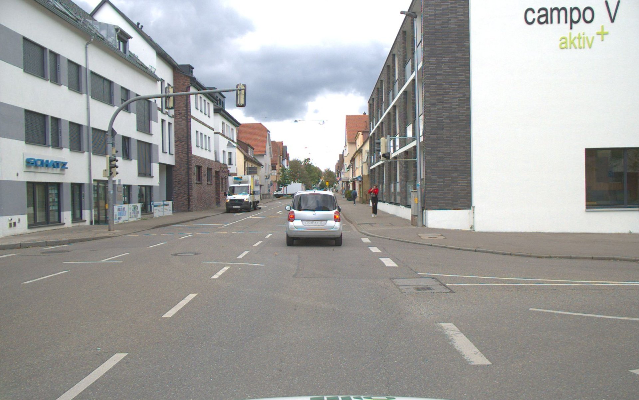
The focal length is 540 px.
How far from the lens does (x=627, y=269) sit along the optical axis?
11173 millimetres

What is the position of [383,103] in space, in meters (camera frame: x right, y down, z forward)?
(4.31, -6.53, 39.45)

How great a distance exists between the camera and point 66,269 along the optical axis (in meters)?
11.4

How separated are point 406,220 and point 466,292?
1720 centimetres

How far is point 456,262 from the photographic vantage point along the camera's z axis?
12.1 meters

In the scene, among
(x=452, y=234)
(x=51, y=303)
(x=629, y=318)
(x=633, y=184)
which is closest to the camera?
(x=629, y=318)

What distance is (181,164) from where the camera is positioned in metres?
42.7

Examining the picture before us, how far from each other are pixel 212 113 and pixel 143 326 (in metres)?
46.9

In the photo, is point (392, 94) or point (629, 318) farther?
point (392, 94)

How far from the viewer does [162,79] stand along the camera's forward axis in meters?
39.6

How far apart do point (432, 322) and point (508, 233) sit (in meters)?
13.8

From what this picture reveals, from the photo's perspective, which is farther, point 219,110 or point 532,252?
point 219,110

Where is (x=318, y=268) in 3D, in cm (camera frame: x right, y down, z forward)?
(-12, 136, 1077)

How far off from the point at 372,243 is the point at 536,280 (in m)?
7.51

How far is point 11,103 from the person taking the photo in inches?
809

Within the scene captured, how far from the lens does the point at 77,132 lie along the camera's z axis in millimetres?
26122

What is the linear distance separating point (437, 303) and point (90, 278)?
6.37 metres

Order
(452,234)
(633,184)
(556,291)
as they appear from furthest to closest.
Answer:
(633,184) → (452,234) → (556,291)

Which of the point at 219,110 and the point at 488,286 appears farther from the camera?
the point at 219,110

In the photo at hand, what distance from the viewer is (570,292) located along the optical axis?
8.16 meters

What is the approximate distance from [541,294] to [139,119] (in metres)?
31.4

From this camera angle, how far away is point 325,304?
7255 millimetres

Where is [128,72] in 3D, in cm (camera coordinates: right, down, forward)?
(-1192, -718, 3262)
